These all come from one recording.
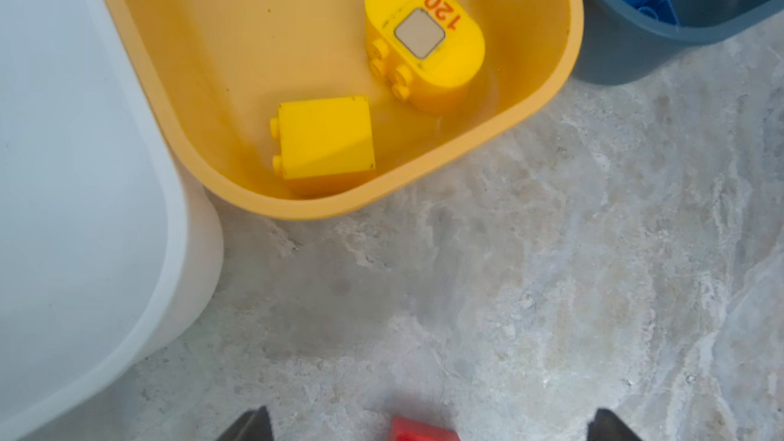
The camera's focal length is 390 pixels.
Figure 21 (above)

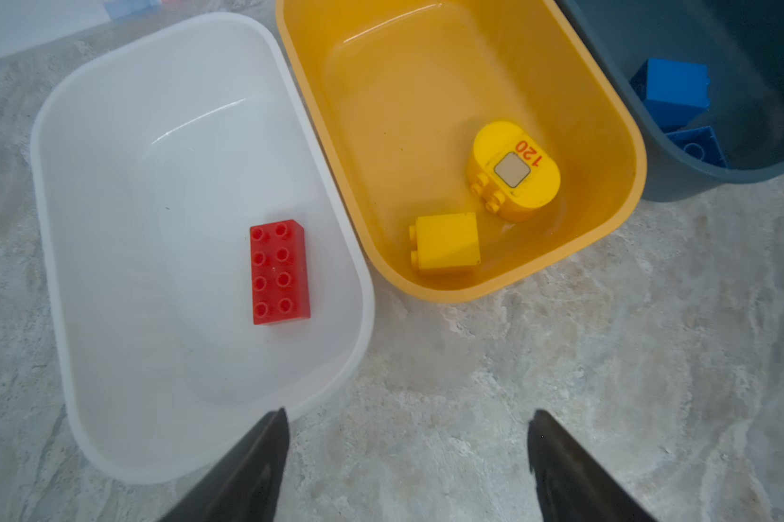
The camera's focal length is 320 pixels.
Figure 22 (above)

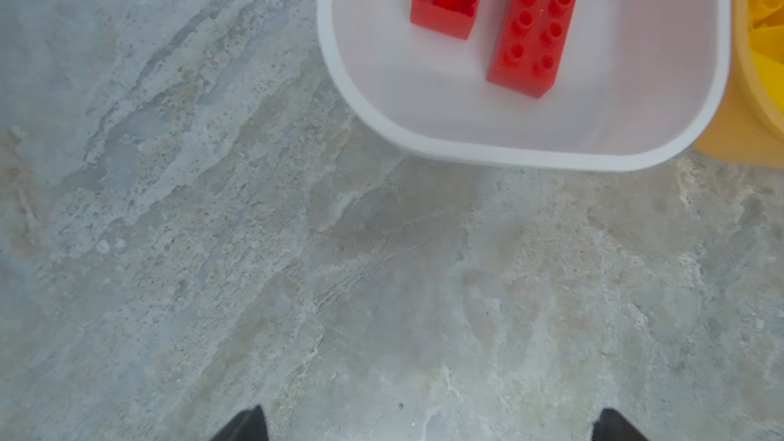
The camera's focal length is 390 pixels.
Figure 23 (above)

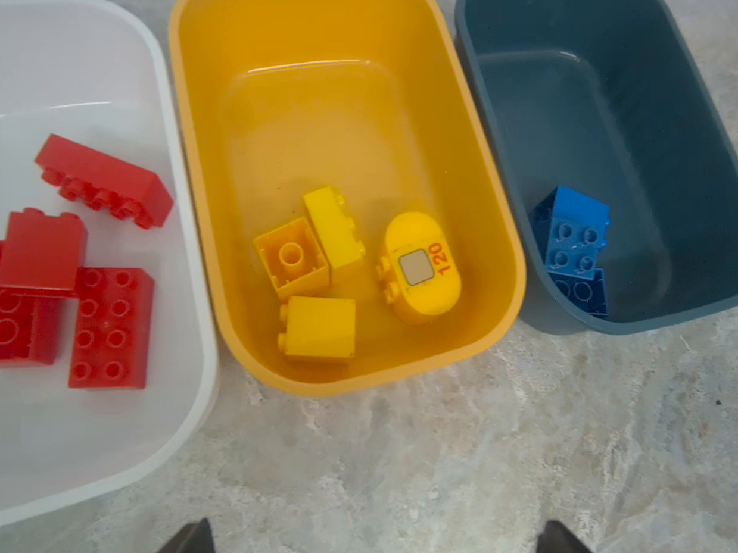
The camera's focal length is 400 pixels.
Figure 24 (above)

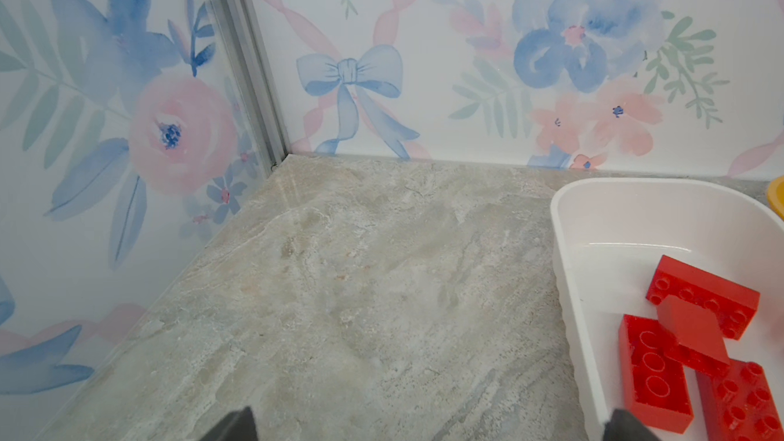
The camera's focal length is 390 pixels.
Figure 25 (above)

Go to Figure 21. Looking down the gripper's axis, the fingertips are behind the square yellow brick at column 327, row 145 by 0.098 meters.
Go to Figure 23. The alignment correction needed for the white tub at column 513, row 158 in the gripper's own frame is 0.033 meters right and 0.038 meters up.
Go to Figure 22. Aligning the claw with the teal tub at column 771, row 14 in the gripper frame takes 0.259 meters right and 0.124 meters up.
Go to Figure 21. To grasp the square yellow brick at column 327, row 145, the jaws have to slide left.
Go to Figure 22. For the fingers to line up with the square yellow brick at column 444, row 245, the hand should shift 0.026 meters right.
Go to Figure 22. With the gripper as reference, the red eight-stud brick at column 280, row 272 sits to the left.
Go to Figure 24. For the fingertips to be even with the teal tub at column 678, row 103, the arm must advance 0.249 meters.
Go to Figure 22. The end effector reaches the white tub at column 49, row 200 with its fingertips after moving 0.210 meters left, 0.026 meters up and 0.121 meters forward.
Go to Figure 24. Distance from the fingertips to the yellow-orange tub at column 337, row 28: 0.305 meters.
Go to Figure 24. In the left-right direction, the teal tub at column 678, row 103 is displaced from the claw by 0.218 meters right.
